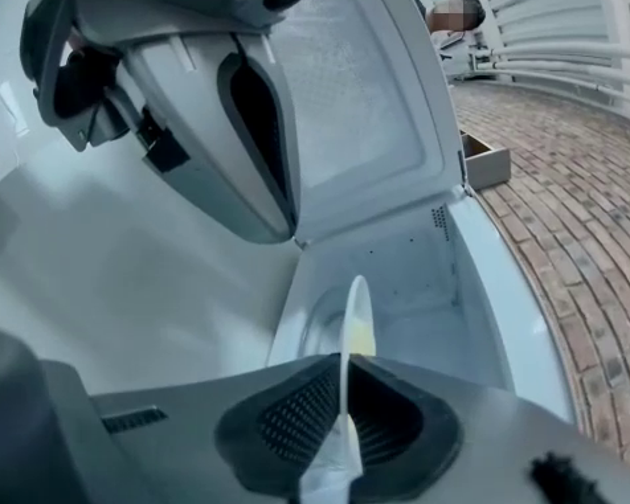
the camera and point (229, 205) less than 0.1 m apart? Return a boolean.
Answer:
true
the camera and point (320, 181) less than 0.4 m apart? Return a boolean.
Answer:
true
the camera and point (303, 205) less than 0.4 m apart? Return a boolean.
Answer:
true
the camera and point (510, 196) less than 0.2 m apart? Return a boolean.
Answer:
false
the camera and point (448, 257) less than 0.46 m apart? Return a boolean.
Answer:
true
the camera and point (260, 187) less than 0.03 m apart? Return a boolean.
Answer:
false
